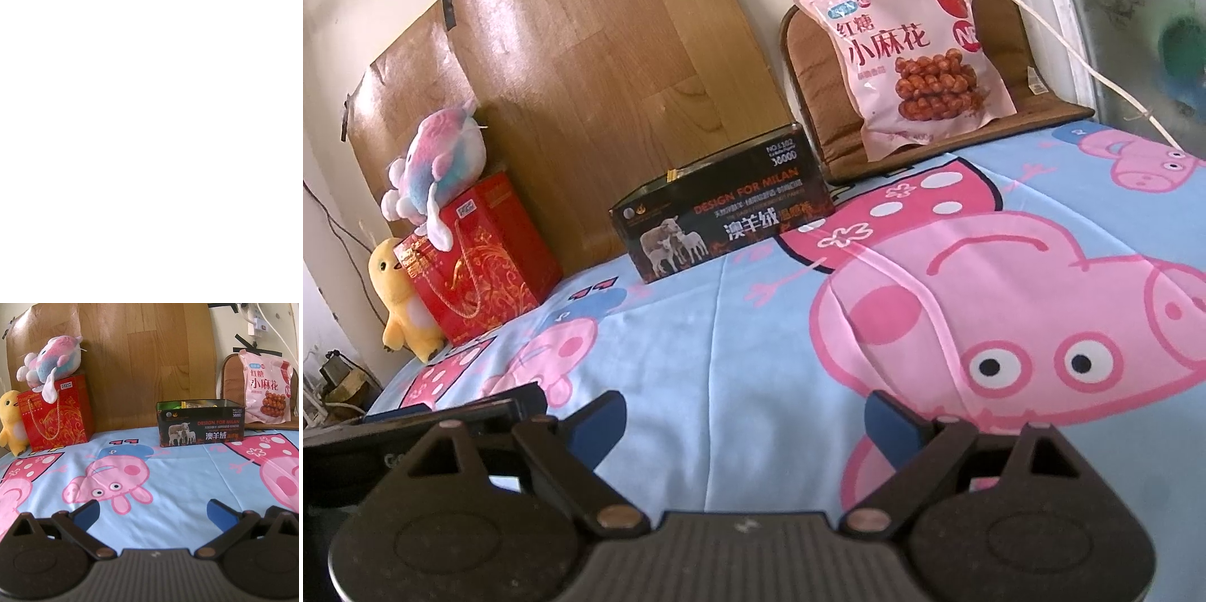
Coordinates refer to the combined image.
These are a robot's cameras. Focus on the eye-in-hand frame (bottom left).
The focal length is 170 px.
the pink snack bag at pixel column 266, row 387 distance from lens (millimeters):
396
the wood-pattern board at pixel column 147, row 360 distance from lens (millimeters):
464
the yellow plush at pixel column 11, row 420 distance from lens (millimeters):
402
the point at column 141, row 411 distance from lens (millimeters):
541
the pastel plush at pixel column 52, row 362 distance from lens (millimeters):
336
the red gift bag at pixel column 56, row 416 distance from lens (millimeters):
421
